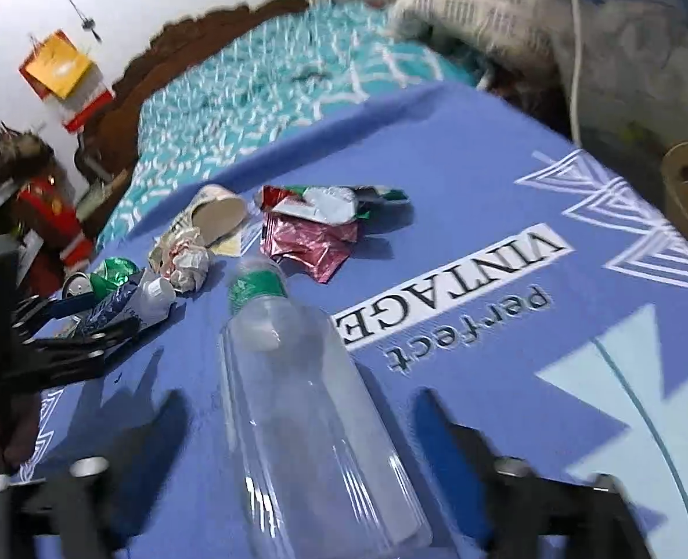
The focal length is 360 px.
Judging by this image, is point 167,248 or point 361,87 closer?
point 167,248

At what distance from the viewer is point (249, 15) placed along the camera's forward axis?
1.74 m

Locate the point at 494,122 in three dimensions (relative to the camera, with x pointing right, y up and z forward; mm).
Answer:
(174, 178, 354)

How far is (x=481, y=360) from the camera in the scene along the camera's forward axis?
171 mm

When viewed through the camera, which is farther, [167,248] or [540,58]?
[540,58]

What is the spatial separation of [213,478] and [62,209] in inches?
84.87

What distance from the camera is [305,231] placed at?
283mm

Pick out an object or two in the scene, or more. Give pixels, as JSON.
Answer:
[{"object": "clear plastic bottle", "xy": [311, 434]}]

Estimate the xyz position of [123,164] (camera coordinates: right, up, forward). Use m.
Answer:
(-1.328, 0.744, 1.829)

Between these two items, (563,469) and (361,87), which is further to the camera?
(361,87)

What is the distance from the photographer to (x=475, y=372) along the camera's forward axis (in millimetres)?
168

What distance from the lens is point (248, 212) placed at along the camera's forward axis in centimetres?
42.0

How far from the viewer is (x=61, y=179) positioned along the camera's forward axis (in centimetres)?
169.7

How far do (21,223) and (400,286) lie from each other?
2.18m

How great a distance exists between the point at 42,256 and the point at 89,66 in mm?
1197

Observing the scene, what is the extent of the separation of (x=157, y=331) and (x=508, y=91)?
63.4 cm

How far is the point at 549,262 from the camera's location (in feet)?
0.64

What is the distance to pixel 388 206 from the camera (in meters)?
0.30
